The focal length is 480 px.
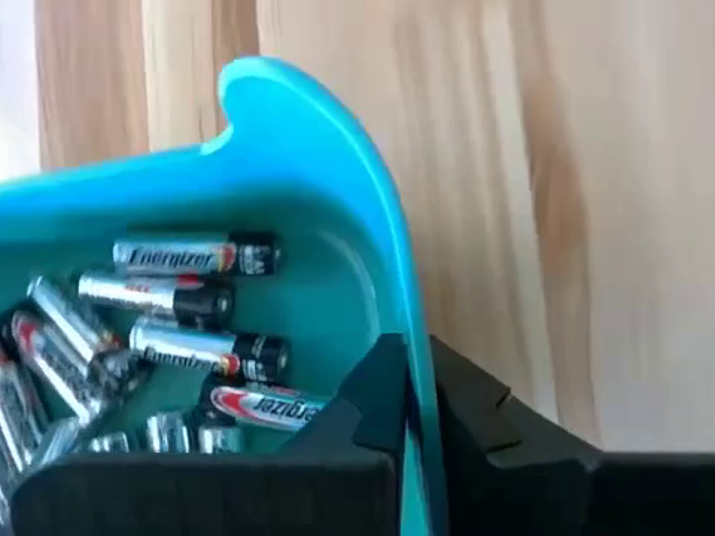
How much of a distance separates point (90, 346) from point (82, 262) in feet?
0.101

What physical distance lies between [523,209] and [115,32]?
161 millimetres

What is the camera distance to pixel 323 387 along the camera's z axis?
0.152 metres

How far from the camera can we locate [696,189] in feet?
0.489

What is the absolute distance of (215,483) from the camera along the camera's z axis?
0.117 feet

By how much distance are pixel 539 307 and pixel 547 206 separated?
33 mm

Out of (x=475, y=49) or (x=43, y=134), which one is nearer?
(x=475, y=49)

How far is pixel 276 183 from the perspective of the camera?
14.4 cm

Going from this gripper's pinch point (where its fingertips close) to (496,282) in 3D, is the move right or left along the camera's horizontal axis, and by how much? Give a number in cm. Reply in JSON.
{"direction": "right", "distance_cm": 3.3}

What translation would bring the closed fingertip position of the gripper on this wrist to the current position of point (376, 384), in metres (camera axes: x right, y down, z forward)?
(-0.010, -0.001, -0.031)

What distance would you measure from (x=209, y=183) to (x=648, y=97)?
0.141m

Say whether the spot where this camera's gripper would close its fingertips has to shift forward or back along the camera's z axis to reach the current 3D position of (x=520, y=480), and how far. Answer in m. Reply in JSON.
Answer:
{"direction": "back", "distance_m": 0.061}

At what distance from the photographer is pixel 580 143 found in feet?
0.508

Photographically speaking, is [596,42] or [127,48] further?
[127,48]

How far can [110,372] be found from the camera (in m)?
0.158

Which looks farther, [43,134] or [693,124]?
[43,134]

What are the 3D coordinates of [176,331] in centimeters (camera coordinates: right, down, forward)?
(-5.8, 2.0, 15.6)

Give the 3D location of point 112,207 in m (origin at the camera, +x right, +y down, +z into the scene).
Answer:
(-0.076, -0.019, 0.151)

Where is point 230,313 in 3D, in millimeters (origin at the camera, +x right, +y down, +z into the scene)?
(-41, 15, 158)

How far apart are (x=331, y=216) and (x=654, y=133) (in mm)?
107

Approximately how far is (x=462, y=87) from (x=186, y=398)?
138mm

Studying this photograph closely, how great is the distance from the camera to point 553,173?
15.5 cm

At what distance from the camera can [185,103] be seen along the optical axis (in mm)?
174

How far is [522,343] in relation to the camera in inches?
6.05

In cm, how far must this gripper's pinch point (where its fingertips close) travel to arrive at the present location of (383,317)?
4.1
